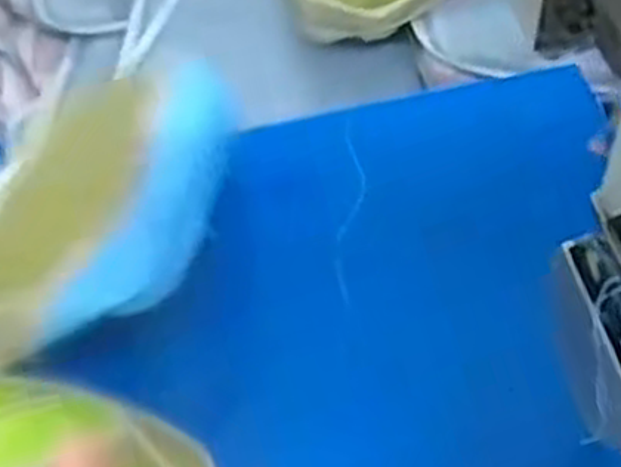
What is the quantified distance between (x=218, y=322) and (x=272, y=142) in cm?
14.0

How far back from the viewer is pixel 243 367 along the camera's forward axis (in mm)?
591

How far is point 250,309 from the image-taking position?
61.5cm

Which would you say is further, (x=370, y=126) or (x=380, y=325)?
(x=370, y=126)

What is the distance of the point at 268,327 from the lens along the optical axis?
610 mm

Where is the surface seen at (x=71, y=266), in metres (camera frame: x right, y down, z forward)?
(-0.118, 0.016, 0.535)

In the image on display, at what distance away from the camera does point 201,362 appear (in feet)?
1.93

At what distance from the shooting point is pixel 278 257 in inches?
25.10

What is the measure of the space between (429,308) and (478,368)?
47 mm

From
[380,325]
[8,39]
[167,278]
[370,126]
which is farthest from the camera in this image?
[8,39]

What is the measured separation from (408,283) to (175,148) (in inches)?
6.30

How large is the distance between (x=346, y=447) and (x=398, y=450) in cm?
2.7

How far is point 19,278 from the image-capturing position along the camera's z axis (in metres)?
0.54

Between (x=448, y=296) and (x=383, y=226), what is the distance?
6.3 centimetres

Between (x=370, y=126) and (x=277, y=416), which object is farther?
(x=370, y=126)

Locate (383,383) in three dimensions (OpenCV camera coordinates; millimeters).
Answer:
(40, 82, 589)

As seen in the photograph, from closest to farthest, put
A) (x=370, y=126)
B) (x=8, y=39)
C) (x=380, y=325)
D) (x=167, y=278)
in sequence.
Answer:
1. (x=167, y=278)
2. (x=380, y=325)
3. (x=370, y=126)
4. (x=8, y=39)

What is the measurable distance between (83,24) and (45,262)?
1.604 feet

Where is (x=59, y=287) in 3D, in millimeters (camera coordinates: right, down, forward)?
(-122, 26, 529)

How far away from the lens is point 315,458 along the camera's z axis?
558 mm

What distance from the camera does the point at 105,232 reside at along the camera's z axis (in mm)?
542

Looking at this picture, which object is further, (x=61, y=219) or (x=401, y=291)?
(x=401, y=291)

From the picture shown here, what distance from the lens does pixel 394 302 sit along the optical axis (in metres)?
0.62
